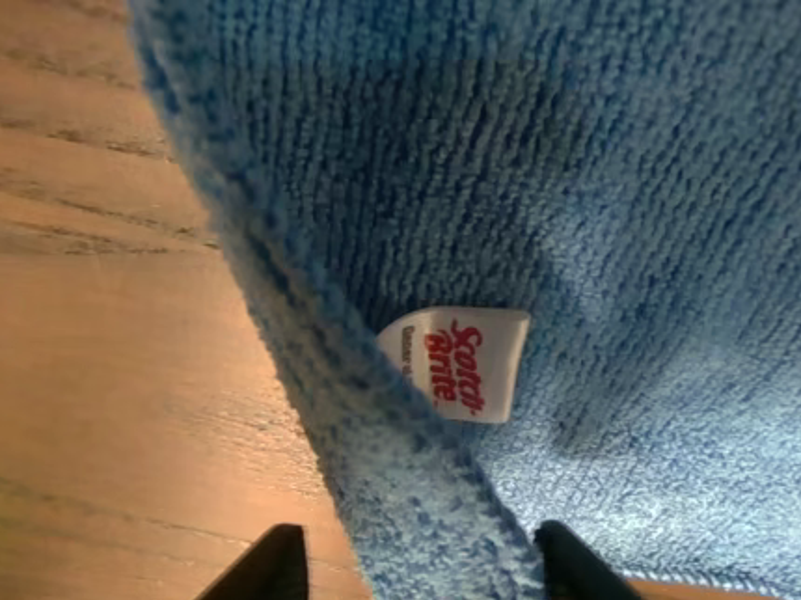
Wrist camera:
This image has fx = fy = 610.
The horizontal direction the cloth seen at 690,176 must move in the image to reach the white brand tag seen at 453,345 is left.
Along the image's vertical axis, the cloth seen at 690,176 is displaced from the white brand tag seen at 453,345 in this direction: up.
